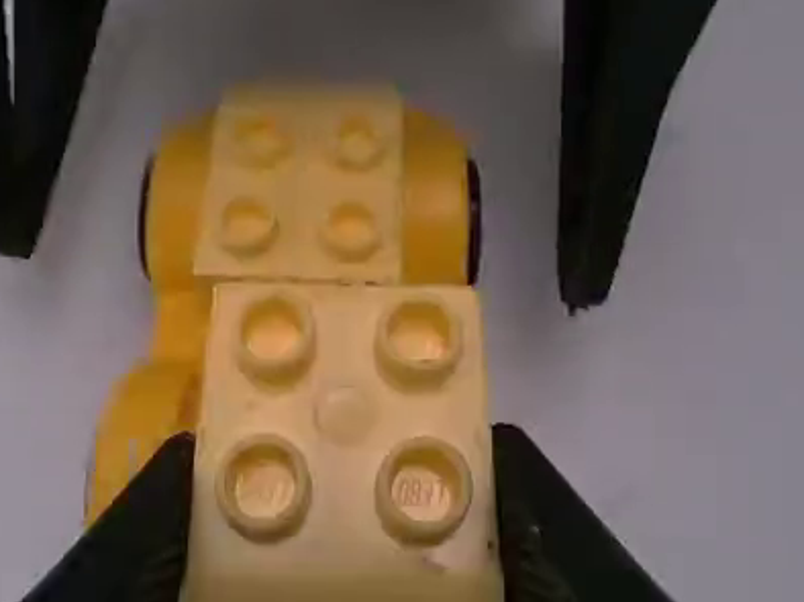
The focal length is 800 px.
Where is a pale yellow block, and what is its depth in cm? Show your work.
Location: (345, 513)
Opposite edges: (194, 475), (490, 475)
Size in pixels = 490 - 194 = 296 px
True size ~ 3.1 cm
Distance from the camera = focal length * true size / size in pixels = 800 * 3.1 / 296 = 8.4 cm
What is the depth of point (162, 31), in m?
0.205
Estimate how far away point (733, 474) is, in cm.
14.3
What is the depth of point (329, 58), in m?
0.199
